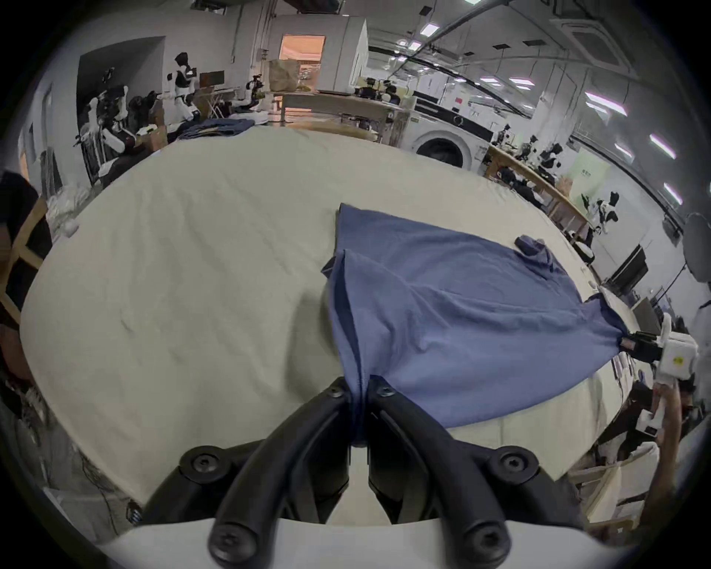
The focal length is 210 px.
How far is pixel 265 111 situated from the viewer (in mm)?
2570

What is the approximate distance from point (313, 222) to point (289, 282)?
0.117m

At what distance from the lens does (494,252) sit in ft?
1.059

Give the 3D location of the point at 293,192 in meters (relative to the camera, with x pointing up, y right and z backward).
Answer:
(0.167, -0.111, -0.344)

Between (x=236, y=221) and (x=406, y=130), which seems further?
(x=406, y=130)

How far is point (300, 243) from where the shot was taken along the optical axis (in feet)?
0.868

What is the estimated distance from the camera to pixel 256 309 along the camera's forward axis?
0.638ft

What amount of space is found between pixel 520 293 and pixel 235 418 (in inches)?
15.21

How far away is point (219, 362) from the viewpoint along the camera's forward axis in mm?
153

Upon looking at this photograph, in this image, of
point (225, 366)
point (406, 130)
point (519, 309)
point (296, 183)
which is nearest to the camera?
point (225, 366)

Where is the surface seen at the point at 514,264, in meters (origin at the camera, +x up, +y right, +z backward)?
(0.038, 0.296, -0.319)

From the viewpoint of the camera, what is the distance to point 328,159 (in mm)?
495

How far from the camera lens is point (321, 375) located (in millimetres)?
170

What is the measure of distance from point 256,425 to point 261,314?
4.05 inches

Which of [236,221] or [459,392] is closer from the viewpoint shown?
[459,392]

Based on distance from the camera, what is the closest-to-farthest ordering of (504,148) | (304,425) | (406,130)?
(304,425) → (406,130) → (504,148)

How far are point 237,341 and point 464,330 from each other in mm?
234

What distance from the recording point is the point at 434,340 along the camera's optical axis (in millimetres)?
201

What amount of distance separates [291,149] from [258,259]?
44.9 cm

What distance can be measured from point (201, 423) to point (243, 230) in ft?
0.782

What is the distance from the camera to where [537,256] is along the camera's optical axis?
1.201 feet

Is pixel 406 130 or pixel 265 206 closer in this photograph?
pixel 265 206

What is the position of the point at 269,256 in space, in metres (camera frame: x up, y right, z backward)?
(0.034, -0.105, -0.240)
